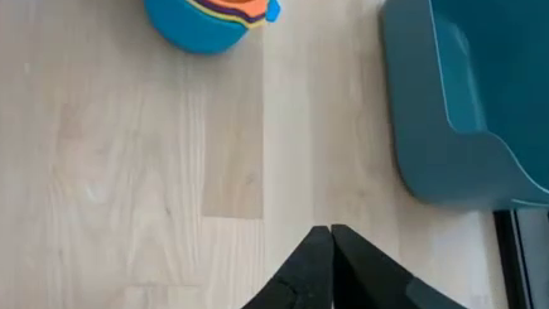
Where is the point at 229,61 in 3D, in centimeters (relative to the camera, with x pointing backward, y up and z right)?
(-32.8, 7.4, -3.6)

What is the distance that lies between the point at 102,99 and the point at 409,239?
0.28 metres

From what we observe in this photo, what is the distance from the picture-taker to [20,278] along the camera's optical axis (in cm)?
21.7

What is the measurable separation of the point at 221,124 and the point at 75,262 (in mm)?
135

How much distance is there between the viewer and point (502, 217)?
0.45 meters

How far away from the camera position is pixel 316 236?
97mm

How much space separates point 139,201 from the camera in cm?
26.0

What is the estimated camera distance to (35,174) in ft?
0.77

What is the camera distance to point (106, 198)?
0.25m

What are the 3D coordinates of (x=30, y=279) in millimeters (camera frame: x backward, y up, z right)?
(-219, -67, -131)

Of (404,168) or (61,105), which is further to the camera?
(404,168)

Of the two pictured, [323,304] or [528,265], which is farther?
[528,265]

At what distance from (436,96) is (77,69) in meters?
0.27

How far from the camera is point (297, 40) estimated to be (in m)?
0.37

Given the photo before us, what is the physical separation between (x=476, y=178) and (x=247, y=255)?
188 millimetres

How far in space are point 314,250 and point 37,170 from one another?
0.21 metres

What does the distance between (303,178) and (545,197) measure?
18.5cm

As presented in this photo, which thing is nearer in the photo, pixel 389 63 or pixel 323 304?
pixel 323 304

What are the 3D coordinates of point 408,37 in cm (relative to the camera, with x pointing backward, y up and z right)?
(-38.7, 11.1, 12.7)

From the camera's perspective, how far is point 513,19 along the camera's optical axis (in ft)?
1.53

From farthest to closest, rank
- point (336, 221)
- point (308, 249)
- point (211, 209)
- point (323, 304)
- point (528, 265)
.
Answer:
point (528, 265) > point (336, 221) > point (211, 209) > point (308, 249) > point (323, 304)

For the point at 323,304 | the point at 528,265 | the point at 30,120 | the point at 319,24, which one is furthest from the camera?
the point at 528,265

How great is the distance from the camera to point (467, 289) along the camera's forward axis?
39.3 centimetres
